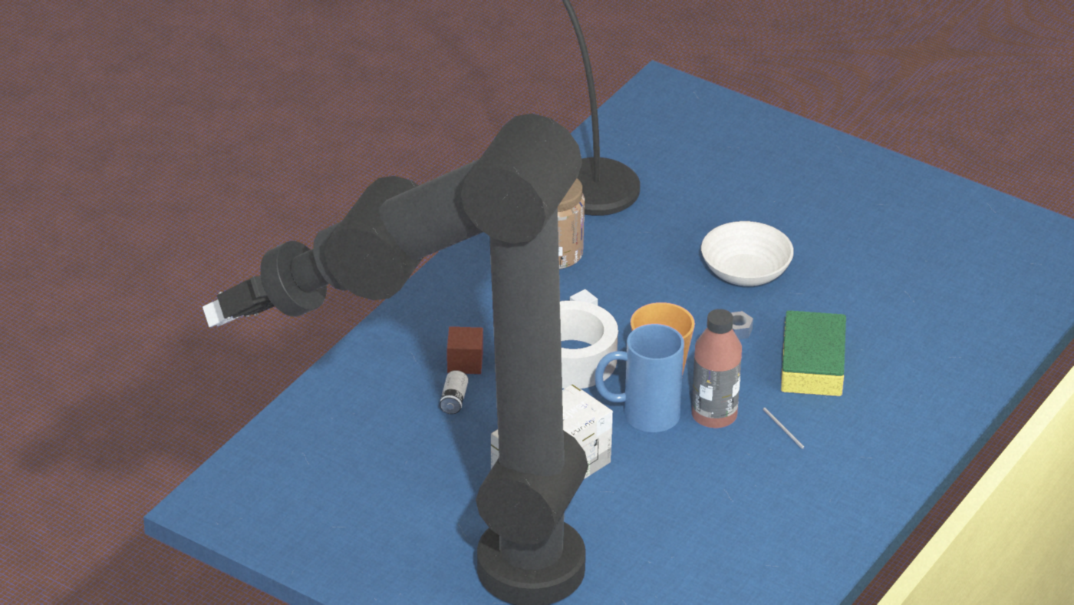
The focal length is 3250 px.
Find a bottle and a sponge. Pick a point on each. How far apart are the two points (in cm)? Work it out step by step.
Bottle: pixel (716, 372), depth ≈ 378.7 cm
Sponge: pixel (814, 353), depth ≈ 389.1 cm
Offset in the image plane ≈ 12.4 cm
Depth offset = 389.1 - 378.7 = 10.4 cm
Total distance = √(offset in the image plane² + depth offset²) = √(12.4² + 10.4²) = 16.2 cm
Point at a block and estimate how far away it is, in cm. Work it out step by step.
Position in the image: (465, 349)
Edges: (463, 372), (466, 327)
Size in pixels = √((466 - 463)² + (372 - 327)²) = 45 px
Physical size ≈ 5.4 cm
Depth = focal length × physical size / size in pixels = 3250 × 5.4 / 45 = 390.0 cm
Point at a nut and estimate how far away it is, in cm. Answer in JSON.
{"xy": [742, 325], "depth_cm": 398.6}
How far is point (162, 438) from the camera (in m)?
5.046
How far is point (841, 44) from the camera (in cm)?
591.0
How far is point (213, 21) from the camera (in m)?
5.942
